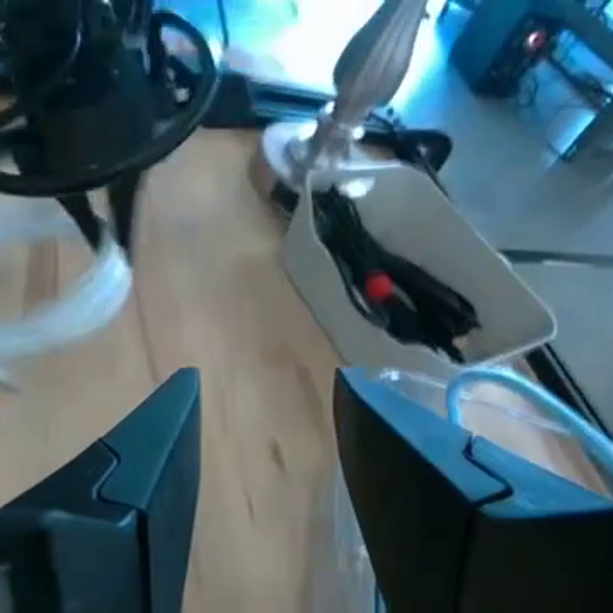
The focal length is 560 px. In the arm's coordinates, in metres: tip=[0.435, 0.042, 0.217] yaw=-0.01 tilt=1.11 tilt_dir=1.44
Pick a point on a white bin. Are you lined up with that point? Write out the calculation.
White bin: at (412, 220)
Going straight down, the gripper lands: below the picture
Offset right in the picture ≈ 0.203 m
Offset up in the picture ≈ 0.325 m
Picture right, in the arm's axes = (cos(yaw), sin(yaw)) = (cos(-0.01), sin(-0.01)) = (1.000, -0.010)
Picture up, in the arm's axes = (-sin(yaw), cos(yaw)) = (0.010, 1.000)
Move = offset right × picture right + offset up × picture up = 0.203 × (1.000, -0.010) + 0.325 × (0.010, 1.000) = (0.206, 0.323) m
Goal = tip + move = (0.435, 0.042) + (0.206, 0.323) = (0.641, 0.365) m
Length of the move = √(0.206² + 0.323²) = 0.383 m
Lined up (within 0.02 m)? 0.383 ≥ 0.02, so no
